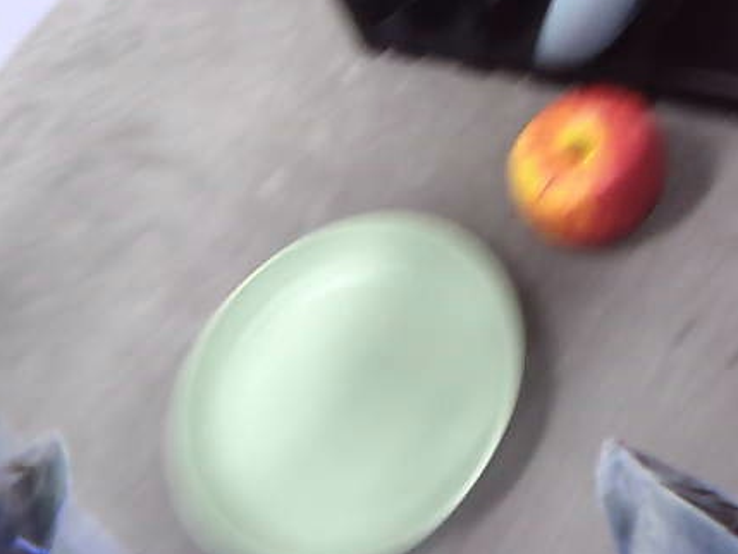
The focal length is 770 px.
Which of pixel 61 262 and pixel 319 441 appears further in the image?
pixel 61 262

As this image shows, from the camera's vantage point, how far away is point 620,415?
0.364m

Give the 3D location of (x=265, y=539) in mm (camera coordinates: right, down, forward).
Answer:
(-54, 138, 402)

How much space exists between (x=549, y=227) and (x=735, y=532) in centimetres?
30.6

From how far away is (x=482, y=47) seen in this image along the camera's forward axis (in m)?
0.498

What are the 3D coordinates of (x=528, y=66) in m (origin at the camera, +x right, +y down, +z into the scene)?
(0.096, -0.127, 0.481)

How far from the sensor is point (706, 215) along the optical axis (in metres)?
0.400

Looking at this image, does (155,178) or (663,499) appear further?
(155,178)

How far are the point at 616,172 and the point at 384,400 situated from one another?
0.539ft

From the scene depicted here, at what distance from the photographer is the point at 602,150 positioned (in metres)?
0.371

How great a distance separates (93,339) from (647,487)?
479mm

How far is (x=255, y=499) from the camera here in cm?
41.7

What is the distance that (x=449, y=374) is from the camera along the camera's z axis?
40.9 cm

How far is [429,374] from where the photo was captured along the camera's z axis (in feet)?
1.360

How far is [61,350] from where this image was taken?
542 mm

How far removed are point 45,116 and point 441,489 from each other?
53.9 cm

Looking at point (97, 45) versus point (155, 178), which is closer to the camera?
point (155, 178)

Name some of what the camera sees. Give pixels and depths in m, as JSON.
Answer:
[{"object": "apple", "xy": [587, 164], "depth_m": 0.371}, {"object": "plate", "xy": [351, 393], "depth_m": 0.428}]
